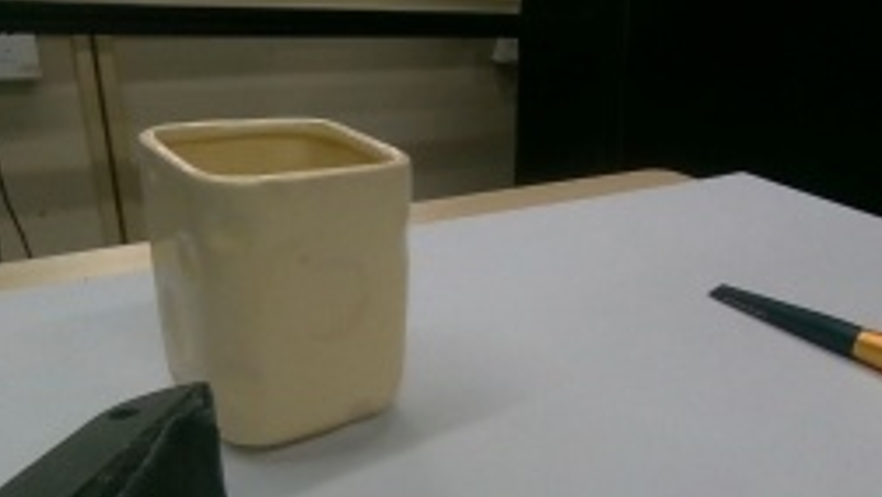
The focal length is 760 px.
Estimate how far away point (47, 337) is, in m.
0.36
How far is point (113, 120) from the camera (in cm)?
134.7
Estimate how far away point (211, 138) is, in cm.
30.0
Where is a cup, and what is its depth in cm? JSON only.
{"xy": [274, 194], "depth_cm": 24.5}
